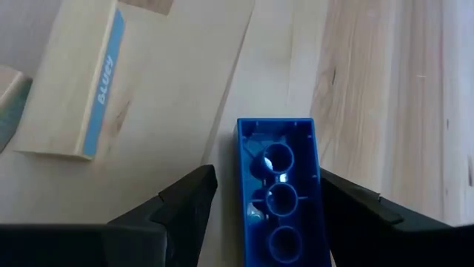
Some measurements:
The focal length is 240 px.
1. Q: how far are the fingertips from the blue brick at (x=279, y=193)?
1.6 cm.
